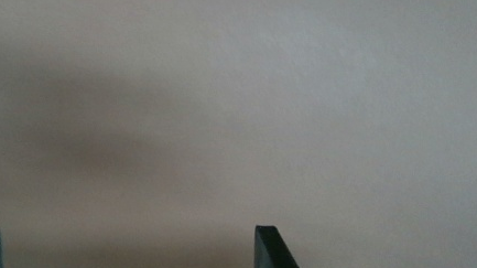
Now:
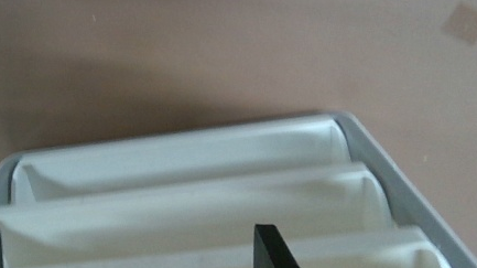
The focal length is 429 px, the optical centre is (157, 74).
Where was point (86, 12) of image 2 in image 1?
out of view
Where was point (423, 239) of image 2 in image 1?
out of view
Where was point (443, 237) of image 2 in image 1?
out of view
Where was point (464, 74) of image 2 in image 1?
out of view
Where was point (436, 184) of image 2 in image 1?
out of view
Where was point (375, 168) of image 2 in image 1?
out of view
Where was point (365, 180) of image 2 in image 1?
out of view
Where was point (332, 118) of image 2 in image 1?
out of view
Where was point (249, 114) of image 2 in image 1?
out of view
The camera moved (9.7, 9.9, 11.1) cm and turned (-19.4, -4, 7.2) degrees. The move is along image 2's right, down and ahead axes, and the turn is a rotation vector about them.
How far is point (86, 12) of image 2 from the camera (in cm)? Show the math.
Match in image 1: out of view, so can't triangulate
Depth ≈ 31.8 cm
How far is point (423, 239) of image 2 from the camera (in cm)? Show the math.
Match in image 1: out of view, so can't triangulate
Depth ≈ 19.4 cm
